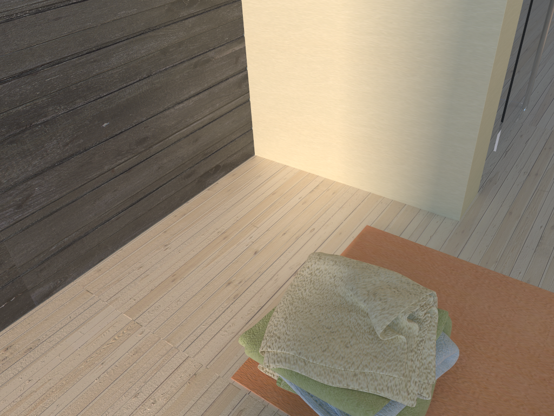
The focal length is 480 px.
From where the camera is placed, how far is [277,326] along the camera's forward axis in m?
1.10

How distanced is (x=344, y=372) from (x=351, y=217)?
755mm

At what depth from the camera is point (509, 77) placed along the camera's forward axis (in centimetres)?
228

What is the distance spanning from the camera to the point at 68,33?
122cm

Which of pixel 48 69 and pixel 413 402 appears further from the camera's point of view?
pixel 48 69

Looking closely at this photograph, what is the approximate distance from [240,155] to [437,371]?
119 centimetres

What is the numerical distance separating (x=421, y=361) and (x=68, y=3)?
1191 mm

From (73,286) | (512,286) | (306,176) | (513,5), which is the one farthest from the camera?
(306,176)

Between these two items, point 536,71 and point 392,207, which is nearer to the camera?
point 392,207

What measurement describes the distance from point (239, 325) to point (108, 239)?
0.55 meters

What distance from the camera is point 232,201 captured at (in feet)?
5.87

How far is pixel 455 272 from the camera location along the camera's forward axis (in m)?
1.43

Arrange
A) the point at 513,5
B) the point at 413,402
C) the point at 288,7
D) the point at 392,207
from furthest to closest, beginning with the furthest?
1. the point at 392,207
2. the point at 288,7
3. the point at 513,5
4. the point at 413,402

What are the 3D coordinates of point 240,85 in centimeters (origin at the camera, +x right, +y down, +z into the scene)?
(-14, -47, 184)

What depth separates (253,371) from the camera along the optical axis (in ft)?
3.88

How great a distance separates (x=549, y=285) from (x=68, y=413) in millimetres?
1314

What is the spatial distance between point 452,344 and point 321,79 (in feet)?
3.21

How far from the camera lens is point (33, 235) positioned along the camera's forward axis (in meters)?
1.32

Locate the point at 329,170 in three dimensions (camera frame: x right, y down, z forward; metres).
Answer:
(0.20, -0.14, 1.86)

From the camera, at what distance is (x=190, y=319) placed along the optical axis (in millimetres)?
1332

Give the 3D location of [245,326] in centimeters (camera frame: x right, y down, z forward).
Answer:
(-8, 32, 130)

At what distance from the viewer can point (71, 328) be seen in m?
1.33

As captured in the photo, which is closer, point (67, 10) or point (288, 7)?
point (67, 10)
